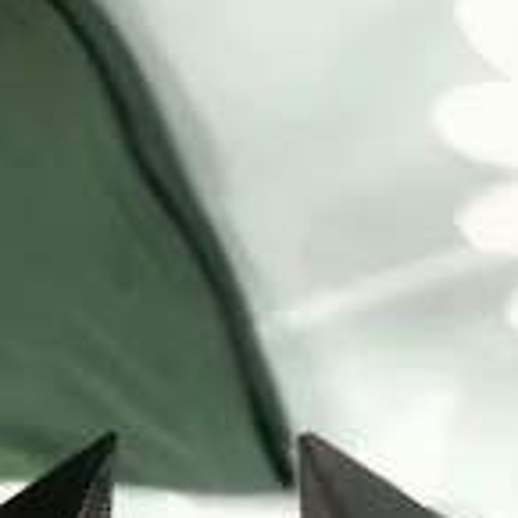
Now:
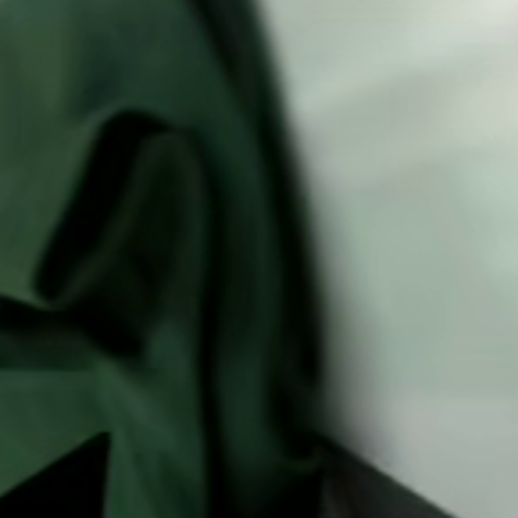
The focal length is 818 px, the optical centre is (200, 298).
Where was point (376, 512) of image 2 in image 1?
on the gripper
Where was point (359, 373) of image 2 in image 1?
out of view
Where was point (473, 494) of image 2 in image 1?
out of view
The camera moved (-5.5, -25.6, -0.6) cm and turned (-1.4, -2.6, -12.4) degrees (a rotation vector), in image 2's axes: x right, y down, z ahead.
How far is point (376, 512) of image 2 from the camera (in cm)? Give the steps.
Match in image 1: it moves with the camera, so can't triangulate
Depth by eye ≈ 14.8 cm
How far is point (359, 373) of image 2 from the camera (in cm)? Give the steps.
Match in image 1: out of view, so can't triangulate
Depth by eye ≈ 15.7 cm
